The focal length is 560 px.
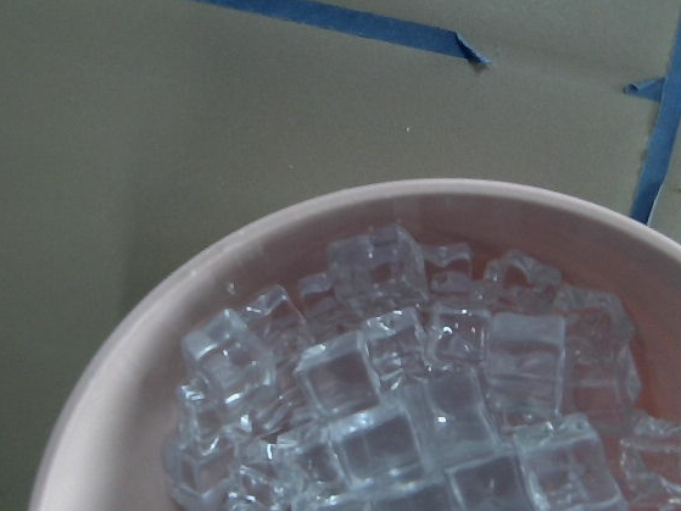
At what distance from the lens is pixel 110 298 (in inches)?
9.35

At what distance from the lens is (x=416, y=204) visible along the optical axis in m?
0.142

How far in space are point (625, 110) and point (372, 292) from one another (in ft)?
0.448

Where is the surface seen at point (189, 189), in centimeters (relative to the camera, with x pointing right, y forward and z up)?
(-6.3, 23.5, 2.8)

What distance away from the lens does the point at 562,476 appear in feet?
0.541

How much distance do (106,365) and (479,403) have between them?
102mm

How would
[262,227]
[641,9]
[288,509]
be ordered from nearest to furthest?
[262,227] → [288,509] → [641,9]

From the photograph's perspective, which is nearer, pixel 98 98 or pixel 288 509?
pixel 288 509

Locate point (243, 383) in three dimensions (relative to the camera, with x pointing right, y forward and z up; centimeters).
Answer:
(-3.0, 17.3, -3.9)

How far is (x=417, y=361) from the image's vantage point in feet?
0.571

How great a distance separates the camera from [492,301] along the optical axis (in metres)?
0.173

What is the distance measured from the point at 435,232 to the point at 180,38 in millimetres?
144

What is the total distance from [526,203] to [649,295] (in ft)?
0.157

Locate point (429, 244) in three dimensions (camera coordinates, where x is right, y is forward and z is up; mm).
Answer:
(27, 172, 3)

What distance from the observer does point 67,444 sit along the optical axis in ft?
0.442

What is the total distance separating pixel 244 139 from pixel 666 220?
0.174 metres

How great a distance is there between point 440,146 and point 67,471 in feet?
0.563

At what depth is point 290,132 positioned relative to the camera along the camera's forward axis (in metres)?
0.232

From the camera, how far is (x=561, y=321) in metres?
0.167

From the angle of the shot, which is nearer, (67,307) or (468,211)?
(468,211)

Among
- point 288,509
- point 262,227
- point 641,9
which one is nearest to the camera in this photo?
point 262,227

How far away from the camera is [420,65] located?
22.9cm

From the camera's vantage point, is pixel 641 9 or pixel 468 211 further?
pixel 641 9
